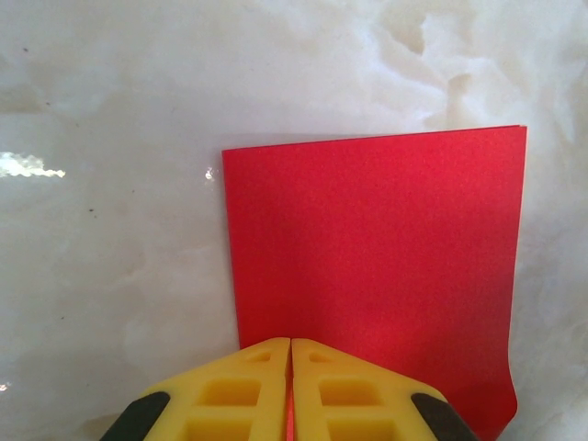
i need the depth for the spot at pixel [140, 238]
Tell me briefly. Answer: In this image, the depth of the spot at pixel [140, 238] is roughly 7.4 centimetres.
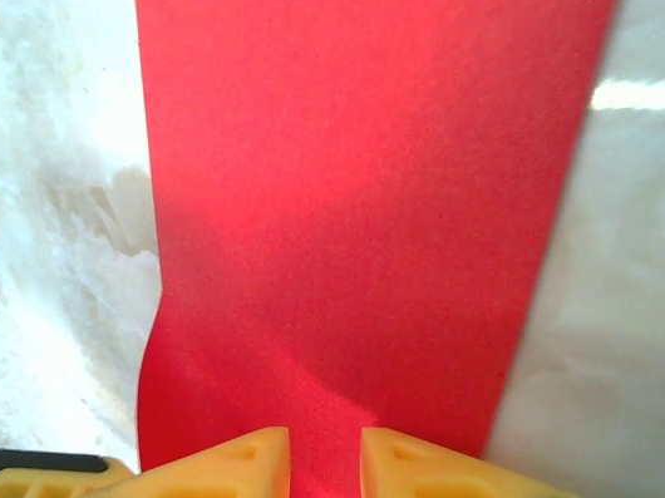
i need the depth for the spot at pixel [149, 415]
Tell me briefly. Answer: In this image, the depth of the spot at pixel [149, 415] is roughly 16.5 centimetres.
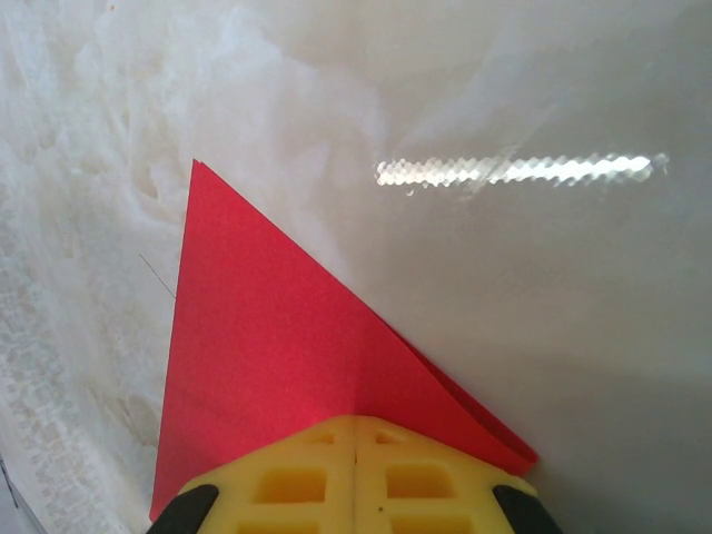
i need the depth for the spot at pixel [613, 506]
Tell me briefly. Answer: In this image, the depth of the spot at pixel [613, 506] is roughly 6.4 centimetres.
